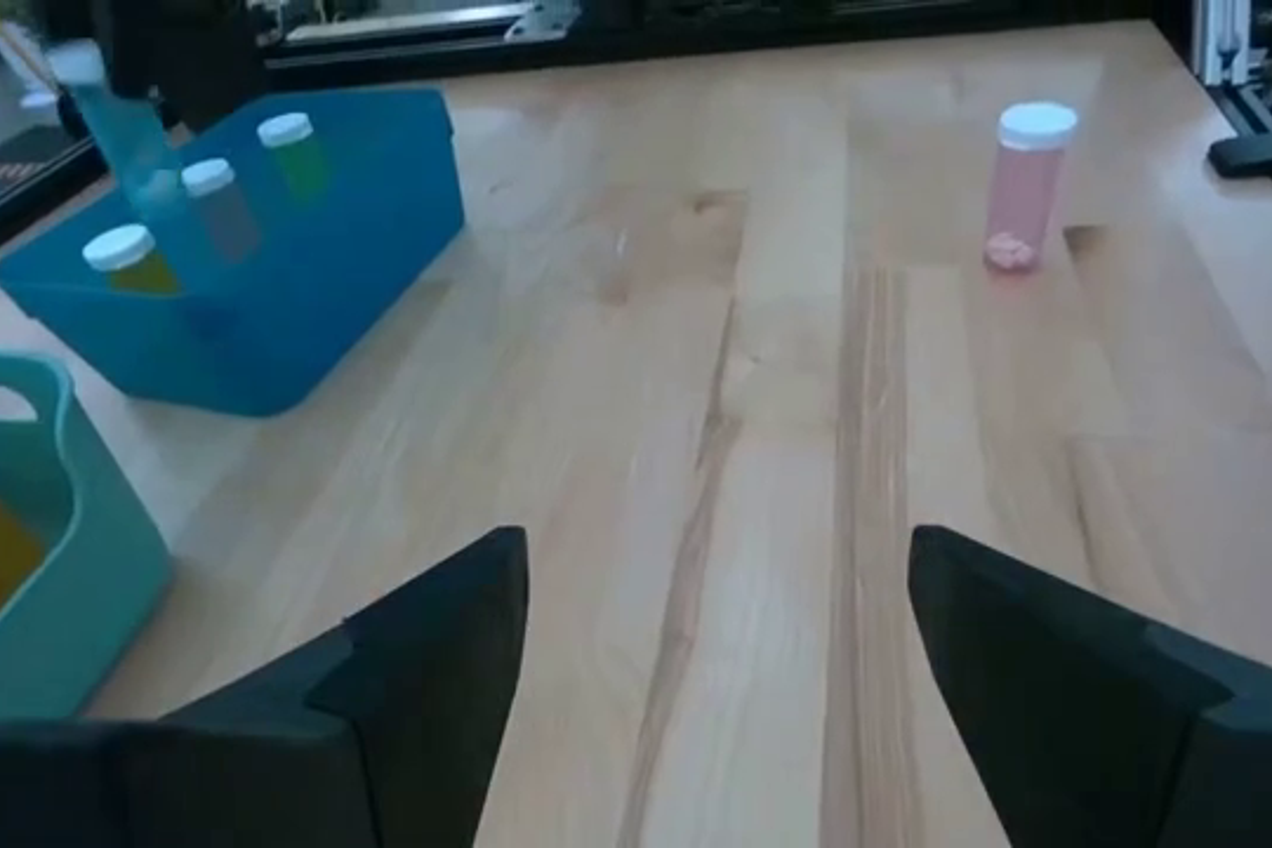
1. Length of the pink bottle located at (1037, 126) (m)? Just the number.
0.064
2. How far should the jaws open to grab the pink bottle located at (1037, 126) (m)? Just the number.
0.024
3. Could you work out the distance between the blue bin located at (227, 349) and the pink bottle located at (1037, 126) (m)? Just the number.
0.315
